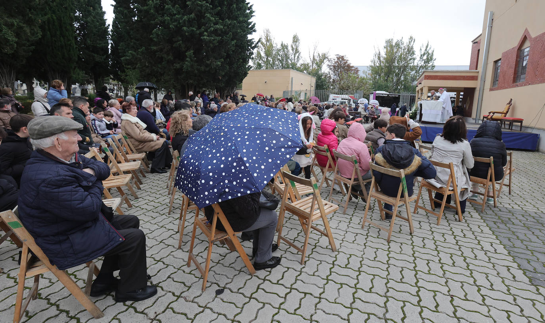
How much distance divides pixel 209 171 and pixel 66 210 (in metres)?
1.02

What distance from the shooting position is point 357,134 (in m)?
4.88

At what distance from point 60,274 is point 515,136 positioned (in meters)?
14.0

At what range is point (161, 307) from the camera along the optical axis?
2426 mm

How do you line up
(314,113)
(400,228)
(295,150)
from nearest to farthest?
(295,150) < (400,228) < (314,113)

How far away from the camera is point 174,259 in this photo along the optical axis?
317 cm

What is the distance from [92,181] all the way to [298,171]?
348 cm

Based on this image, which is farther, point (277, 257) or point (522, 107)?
point (522, 107)

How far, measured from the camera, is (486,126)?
4.77 metres

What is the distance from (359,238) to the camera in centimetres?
373

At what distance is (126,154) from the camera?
239 inches

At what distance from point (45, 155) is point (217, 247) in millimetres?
2096

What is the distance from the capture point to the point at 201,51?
16703mm

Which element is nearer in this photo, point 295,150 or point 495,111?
point 295,150

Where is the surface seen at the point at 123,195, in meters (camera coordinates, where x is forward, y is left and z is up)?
(4.36, 2.41, -0.55)

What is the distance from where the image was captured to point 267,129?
2.45m

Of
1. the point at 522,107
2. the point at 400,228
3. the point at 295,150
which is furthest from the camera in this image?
the point at 522,107

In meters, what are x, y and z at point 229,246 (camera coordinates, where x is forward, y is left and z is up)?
(3.05, 0.48, -0.96)

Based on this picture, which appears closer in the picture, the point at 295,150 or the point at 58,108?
the point at 295,150

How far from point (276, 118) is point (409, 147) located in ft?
7.03

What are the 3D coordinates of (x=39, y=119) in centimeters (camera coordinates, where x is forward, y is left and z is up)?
(197, 171, 31)

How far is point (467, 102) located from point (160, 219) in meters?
23.7

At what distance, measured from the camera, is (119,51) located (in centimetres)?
1861
